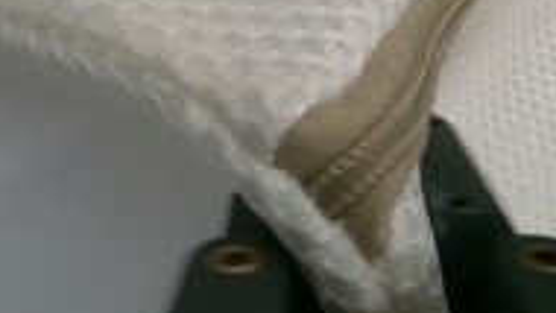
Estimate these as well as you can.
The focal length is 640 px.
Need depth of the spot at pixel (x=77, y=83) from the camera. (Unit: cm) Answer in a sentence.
Along the camera's viewing axis, the spot at pixel (x=77, y=83) is 12.7 cm out.

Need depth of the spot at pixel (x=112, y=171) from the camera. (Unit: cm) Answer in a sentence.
Along the camera's viewing axis, the spot at pixel (x=112, y=171) is 12.2 cm out.

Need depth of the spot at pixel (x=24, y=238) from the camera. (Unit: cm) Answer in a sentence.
Along the camera's viewing axis, the spot at pixel (x=24, y=238) is 11.0 cm out.

